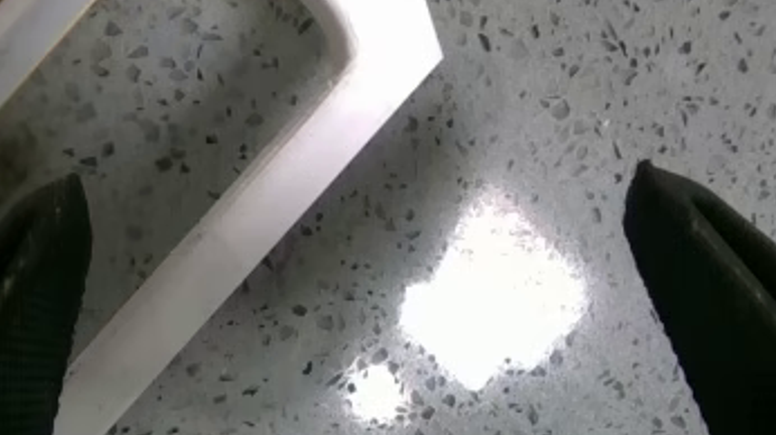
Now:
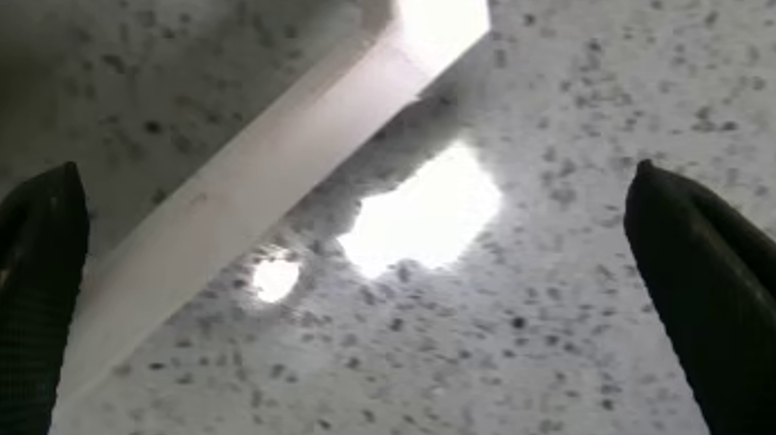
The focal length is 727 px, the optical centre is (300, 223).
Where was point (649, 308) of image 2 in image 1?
hidden
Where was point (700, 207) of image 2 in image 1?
on the gripper
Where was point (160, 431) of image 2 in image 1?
out of view
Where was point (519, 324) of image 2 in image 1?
out of view
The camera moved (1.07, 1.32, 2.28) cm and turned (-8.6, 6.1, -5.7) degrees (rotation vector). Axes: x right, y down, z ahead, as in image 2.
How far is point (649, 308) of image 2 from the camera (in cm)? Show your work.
Match in image 1: hidden, so can't triangulate
Depth ≈ 18.5 cm
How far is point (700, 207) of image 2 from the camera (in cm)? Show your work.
Match in image 1: it moves with the camera, so can't triangulate
Depth ≈ 10.6 cm
